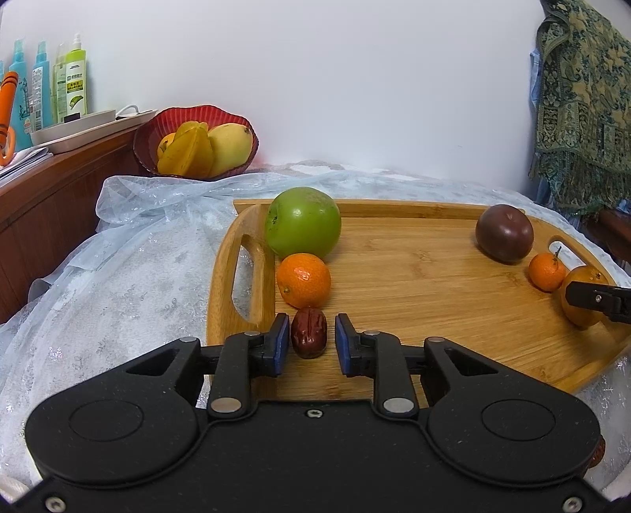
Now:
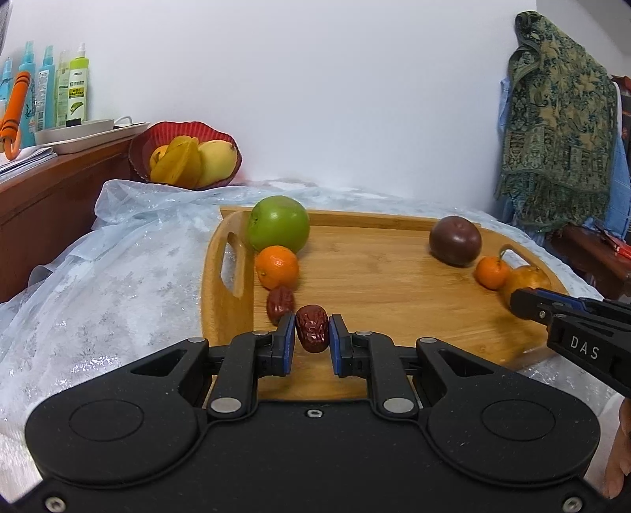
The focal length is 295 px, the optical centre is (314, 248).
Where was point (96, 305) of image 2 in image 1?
[93, 329]
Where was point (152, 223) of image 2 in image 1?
[159, 223]
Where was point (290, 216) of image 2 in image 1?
[317, 213]
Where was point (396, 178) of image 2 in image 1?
[426, 158]
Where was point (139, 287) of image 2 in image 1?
[142, 305]
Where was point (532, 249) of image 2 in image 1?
[573, 236]
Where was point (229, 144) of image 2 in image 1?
[243, 127]
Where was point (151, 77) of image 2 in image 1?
[155, 62]
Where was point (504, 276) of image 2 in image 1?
[561, 277]
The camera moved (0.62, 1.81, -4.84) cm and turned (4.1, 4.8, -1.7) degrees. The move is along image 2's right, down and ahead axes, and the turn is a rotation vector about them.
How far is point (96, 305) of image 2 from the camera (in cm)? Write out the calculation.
Match in image 1: (93, 329)
Lens distortion: too large to triangulate
Depth by eye ≈ 20.0 cm
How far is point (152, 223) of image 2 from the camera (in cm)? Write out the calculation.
Match in image 1: (159, 223)
Lens distortion: too large to triangulate
Depth by eye ≈ 33.2 cm
